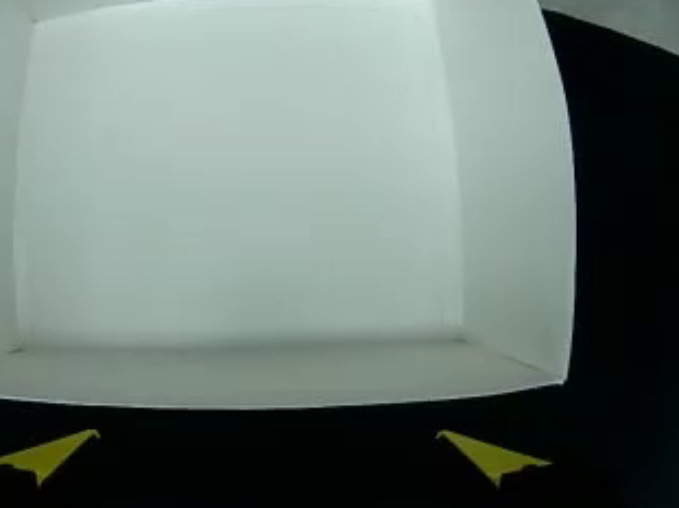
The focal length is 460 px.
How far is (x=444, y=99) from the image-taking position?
1.205ft

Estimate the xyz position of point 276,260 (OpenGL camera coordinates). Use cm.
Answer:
(-4.7, -0.5, -34.3)

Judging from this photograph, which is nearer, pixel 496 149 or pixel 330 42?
pixel 496 149

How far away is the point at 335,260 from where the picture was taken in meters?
0.350

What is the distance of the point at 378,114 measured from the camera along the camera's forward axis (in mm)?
358

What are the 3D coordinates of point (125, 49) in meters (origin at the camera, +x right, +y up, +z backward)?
(-0.173, 0.175, -0.328)

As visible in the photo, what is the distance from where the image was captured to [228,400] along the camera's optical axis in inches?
8.21

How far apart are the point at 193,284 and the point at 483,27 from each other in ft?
0.945

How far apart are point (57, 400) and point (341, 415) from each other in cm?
22.0

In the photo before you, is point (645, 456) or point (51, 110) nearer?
point (51, 110)

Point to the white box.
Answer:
[234,365]

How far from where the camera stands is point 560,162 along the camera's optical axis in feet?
0.768

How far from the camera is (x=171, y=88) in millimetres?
334

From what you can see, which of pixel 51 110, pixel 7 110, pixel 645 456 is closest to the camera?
pixel 7 110

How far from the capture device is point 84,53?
1.058ft

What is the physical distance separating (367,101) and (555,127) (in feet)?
0.544

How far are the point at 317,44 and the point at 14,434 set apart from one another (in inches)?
16.74

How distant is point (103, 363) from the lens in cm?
27.4
